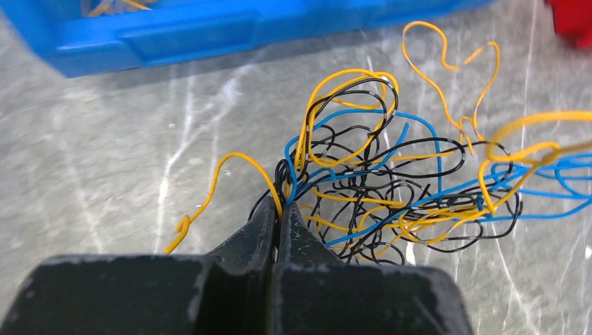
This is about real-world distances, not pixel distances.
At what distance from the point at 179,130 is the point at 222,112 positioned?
32 millimetres

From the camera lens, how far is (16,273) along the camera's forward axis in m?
0.180

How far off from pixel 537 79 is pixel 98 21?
346 millimetres

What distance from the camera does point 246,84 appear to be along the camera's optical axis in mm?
218

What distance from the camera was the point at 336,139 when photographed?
230mm

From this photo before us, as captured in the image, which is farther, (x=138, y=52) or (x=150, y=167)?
(x=150, y=167)

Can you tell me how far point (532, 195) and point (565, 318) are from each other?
0.109 metres

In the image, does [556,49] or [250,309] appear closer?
[250,309]

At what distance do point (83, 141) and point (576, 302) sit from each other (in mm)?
413

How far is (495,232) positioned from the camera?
25.1cm

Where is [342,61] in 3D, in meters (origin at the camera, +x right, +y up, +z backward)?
(0.037, 0.084, -0.236)

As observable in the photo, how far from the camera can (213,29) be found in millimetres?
167

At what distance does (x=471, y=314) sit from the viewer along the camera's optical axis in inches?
9.48

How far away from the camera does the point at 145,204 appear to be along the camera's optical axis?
19.8cm

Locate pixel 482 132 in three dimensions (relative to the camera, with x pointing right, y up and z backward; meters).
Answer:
(0.161, 0.032, -0.257)

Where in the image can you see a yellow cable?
(217, 169)

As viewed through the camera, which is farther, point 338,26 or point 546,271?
point 546,271

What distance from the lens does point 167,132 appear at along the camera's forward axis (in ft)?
0.671

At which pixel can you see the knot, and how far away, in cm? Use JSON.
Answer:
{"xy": [390, 188], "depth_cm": 23.1}
